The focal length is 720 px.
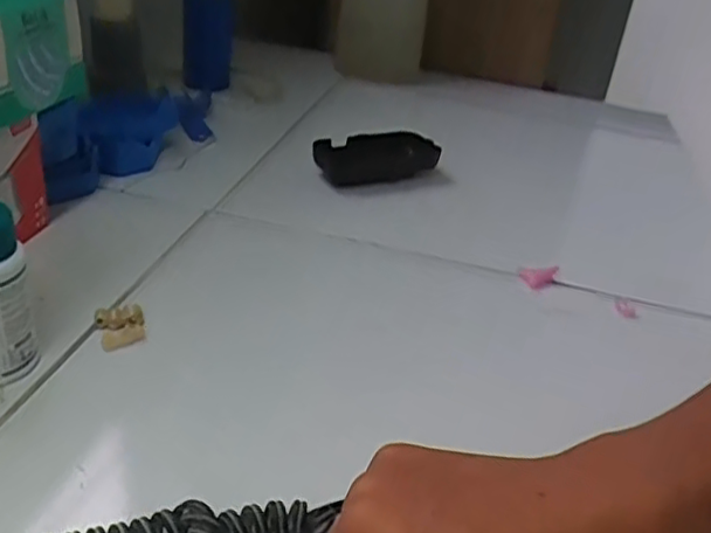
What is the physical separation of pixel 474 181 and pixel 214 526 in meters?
0.92

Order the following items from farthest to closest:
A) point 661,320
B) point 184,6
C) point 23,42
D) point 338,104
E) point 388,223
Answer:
point 338,104 > point 184,6 > point 388,223 > point 661,320 > point 23,42

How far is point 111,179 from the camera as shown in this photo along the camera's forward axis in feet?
1.81

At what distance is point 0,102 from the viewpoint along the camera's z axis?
383 mm

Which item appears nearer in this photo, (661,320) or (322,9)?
(661,320)

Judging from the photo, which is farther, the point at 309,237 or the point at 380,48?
the point at 380,48

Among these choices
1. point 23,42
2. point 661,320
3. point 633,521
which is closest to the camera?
point 633,521

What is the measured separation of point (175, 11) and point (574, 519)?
0.65 m

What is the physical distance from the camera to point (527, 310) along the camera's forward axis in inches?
18.73

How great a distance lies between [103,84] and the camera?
0.65 metres

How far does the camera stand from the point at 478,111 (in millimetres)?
912

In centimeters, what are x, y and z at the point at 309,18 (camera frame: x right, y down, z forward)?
(-6.3, -34.1, 98.5)

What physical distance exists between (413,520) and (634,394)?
13.16 inches

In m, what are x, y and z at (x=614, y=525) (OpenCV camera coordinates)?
(0.077, 0.077, 0.212)

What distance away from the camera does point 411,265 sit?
19.15 inches

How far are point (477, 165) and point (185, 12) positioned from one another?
20.16 inches

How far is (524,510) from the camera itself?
0.692ft

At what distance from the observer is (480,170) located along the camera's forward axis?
3.583 ft

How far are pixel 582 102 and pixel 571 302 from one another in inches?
19.33

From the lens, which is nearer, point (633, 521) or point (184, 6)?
point (633, 521)

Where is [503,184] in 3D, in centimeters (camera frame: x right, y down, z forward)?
(23.4, -13.1, 113.7)

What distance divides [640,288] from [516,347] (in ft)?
2.78

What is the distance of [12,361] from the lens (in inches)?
13.54
